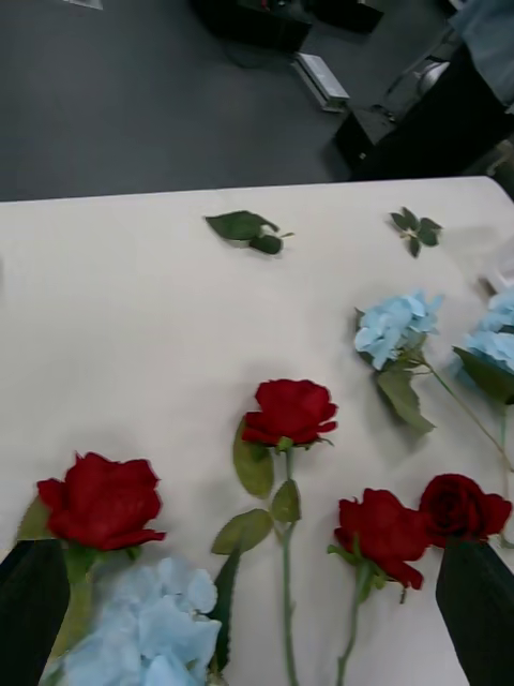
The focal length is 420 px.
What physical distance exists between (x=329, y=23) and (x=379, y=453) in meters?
3.740

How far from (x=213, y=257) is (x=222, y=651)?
0.389 metres

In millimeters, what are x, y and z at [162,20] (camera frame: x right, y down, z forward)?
(-472, -1648, 2121)

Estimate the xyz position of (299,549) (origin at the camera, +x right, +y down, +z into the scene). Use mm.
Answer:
(42, 193, 390)

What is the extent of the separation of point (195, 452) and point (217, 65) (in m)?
2.365

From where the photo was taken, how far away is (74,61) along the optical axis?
5.515ft

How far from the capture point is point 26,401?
0.344 m

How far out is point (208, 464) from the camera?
1.274 ft

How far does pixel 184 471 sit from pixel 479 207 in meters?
0.931

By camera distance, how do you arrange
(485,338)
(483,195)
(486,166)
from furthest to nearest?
(486,166)
(483,195)
(485,338)

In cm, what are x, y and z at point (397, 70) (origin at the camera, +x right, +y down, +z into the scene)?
(115.9, -221.4, 336.7)

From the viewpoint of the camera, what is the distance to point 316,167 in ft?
7.103

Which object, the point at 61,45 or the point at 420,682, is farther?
the point at 61,45

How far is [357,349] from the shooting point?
55.0 cm

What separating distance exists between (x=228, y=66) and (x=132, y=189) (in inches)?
46.39

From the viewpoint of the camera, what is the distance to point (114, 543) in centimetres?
28.2

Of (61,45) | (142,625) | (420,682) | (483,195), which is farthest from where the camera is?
(61,45)

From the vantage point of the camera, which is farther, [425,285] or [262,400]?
[425,285]

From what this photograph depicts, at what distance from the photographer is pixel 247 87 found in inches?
86.90

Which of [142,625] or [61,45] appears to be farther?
[61,45]

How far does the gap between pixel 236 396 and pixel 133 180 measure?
135.7cm

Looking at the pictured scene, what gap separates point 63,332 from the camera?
38.5 cm

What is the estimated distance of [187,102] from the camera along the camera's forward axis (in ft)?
6.261
